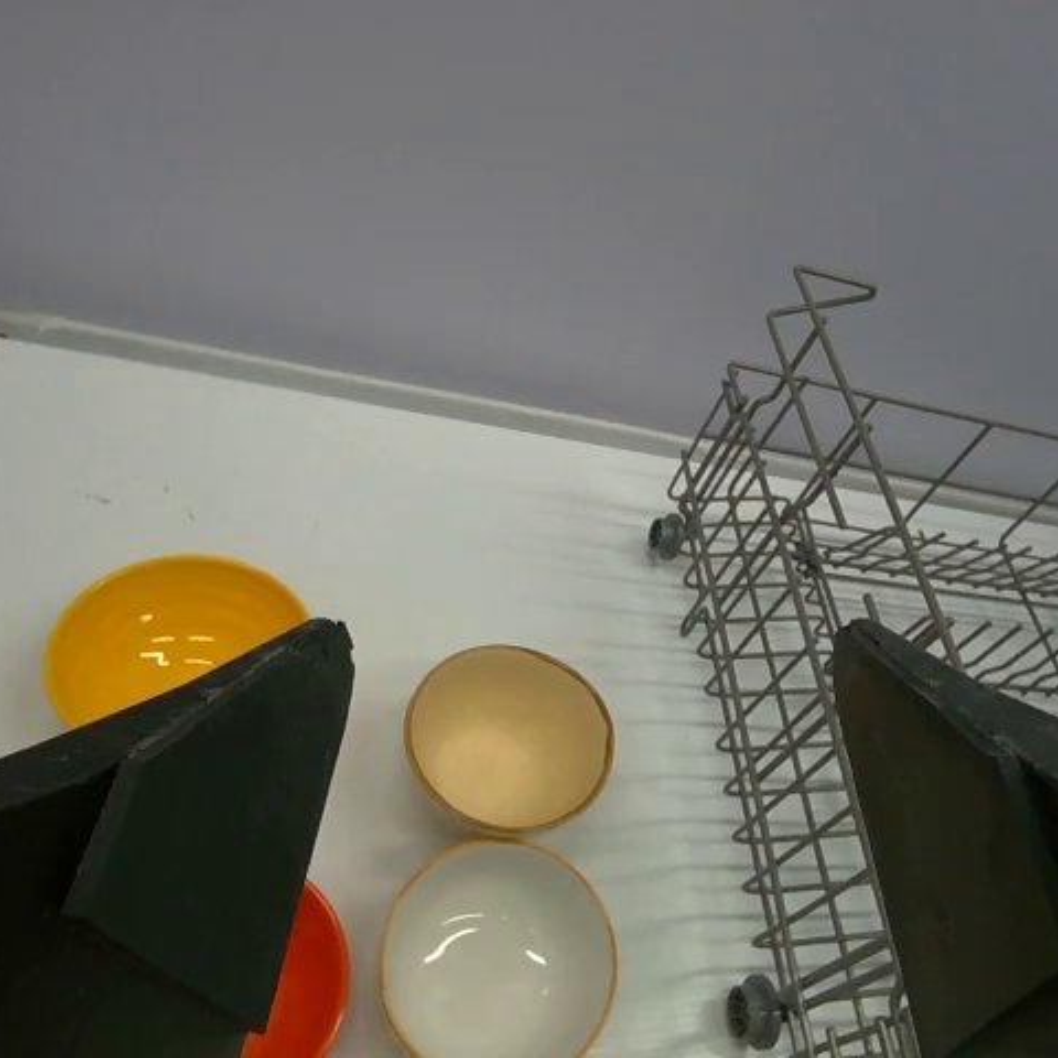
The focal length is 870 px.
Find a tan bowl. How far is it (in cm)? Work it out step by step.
Position in the image: (505, 726)
Endpoints: (438, 666), (581, 809)
Span in the image = √((581 − 438)² + (809 − 666)²) = 202 px
True span ≈ 11.0 cm
Distance = focal length × true span / span in the image = 870 × 11.0 / 202 = 47.4 cm
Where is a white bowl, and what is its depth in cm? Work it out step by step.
Position in the image: (501, 942)
Endpoints: (382, 948), (616, 948)
Span in the image = 616 − 382 = 234 px
True span ≈ 11.2 cm
Distance = focal length × true span / span in the image = 870 × 11.2 / 234 = 41.6 cm
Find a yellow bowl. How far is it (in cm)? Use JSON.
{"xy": [159, 622], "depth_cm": 46.8}
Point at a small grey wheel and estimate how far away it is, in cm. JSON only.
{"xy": [757, 1012], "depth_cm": 43.8}
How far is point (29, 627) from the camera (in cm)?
46.6
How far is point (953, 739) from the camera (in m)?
0.096
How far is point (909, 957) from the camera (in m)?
0.112
